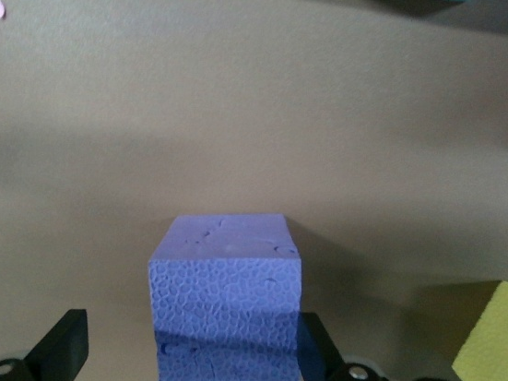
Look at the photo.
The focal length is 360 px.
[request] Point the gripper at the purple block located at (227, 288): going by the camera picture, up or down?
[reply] up
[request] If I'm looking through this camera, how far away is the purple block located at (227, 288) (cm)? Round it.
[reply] 14
